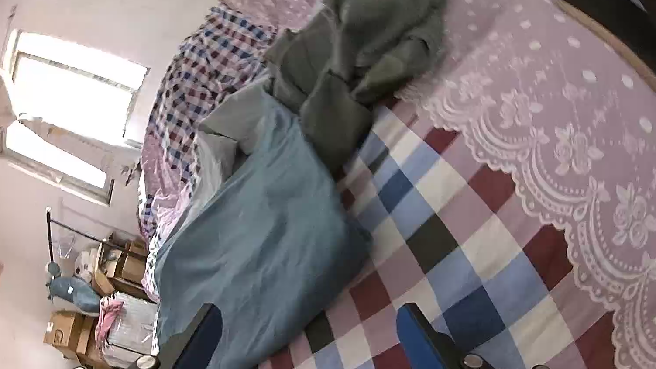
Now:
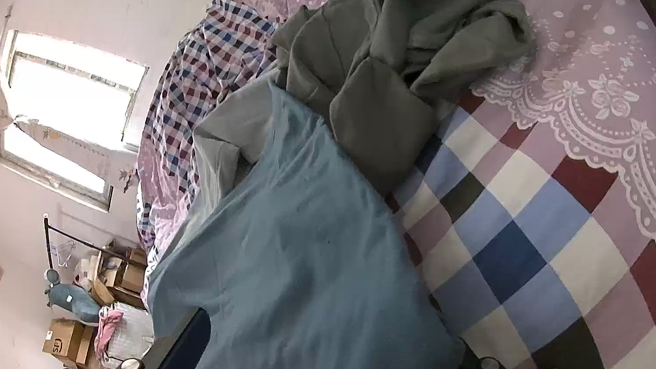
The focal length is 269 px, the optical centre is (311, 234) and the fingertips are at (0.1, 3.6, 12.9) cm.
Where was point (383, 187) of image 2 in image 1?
[331, 163]
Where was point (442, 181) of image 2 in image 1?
[369, 154]
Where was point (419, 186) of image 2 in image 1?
[356, 159]
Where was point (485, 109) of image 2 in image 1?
[400, 105]
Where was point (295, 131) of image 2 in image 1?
[280, 127]
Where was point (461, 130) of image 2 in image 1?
[384, 121]
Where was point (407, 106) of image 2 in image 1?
[351, 108]
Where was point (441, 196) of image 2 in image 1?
[368, 163]
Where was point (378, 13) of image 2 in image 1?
[337, 40]
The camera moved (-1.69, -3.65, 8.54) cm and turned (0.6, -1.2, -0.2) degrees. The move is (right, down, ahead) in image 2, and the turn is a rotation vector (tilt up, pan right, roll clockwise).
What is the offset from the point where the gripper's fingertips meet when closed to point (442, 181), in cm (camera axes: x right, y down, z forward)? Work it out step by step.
In image 1: (369, 154)
Lens distortion: too large to triangulate
Depth: about 13.2 cm
Right of the camera: about 7.1 cm
Down from the camera: about -2.9 cm
From the fingertips = (right, down, depth) - fingertips = (7.1, -2.9, 13.2) - (0.1, 3.6, 12.9) = (7.0, -6.5, 0.3) cm
Would closing now pinch that exact spot? no
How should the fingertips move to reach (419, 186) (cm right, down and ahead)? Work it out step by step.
In image 1: (356, 159)
Lens distortion: too large to triangulate
Depth: about 14.7 cm
Right of the camera: about 6.4 cm
Down from the camera: about -2.8 cm
From the fingertips = (right, down, depth) - fingertips = (6.4, -2.8, 14.7) - (0.1, 3.6, 12.9) = (6.3, -6.4, 1.8) cm
Would closing now pinch that exact spot? no
